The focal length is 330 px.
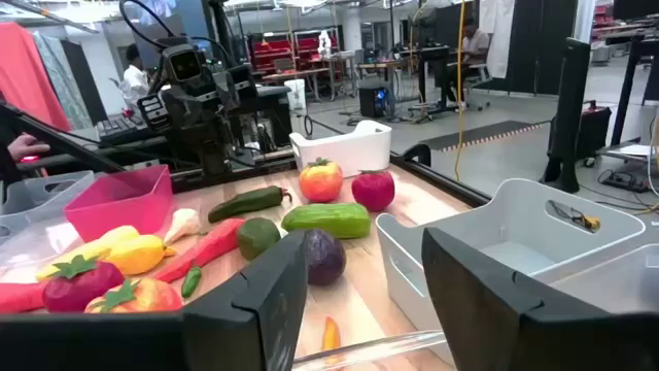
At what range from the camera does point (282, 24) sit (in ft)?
14.584

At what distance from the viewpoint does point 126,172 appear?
2.169 feet

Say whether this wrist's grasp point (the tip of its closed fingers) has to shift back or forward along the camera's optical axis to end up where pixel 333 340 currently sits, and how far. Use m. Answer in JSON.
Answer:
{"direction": "forward", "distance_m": 0.178}

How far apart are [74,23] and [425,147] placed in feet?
15.263

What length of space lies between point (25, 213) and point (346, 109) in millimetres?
4354

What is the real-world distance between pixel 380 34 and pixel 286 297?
5059 millimetres

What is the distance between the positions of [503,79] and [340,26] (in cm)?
247.3

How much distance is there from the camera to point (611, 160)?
9.762 ft

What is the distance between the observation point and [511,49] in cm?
464.9

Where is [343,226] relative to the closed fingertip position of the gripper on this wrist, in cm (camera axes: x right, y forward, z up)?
(0.0, 33.2, -3.3)

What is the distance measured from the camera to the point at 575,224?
0.336m

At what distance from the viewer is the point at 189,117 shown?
490 millimetres

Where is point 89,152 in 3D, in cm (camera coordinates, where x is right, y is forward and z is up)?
(-47.5, 63.8, 6.8)

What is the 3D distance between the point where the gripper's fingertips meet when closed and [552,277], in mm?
194

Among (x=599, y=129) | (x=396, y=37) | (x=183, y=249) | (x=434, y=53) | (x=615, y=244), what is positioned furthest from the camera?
(x=396, y=37)

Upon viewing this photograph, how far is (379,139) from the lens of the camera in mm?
668

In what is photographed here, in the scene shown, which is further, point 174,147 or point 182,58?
point 174,147

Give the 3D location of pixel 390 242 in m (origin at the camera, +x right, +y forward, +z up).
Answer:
(0.049, 0.296, -0.049)

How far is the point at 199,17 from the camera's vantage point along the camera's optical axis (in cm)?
98.7

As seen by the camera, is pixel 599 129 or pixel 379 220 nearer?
pixel 379 220

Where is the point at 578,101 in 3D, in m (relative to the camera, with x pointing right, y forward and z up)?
(1.691, 2.311, 0.597)

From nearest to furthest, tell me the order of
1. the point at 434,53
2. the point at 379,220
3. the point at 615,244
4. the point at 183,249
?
the point at 615,244
the point at 379,220
the point at 183,249
the point at 434,53

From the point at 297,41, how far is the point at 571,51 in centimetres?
331.0

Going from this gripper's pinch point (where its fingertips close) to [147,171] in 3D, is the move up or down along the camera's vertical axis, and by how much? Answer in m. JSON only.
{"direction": "up", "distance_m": 0.050}

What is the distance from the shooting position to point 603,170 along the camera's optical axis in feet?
9.212

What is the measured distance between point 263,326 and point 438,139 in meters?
4.093

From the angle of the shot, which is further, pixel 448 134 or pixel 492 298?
pixel 448 134
